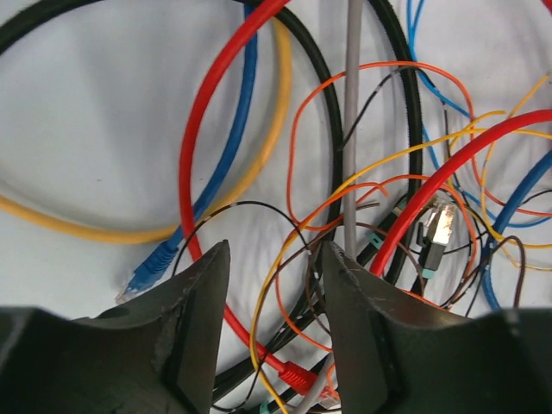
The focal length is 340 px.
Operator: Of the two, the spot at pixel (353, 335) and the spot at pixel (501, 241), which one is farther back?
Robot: the spot at pixel (501, 241)
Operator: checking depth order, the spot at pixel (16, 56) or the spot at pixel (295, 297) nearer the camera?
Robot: the spot at pixel (16, 56)
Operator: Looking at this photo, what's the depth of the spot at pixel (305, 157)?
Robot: 17.4 cm
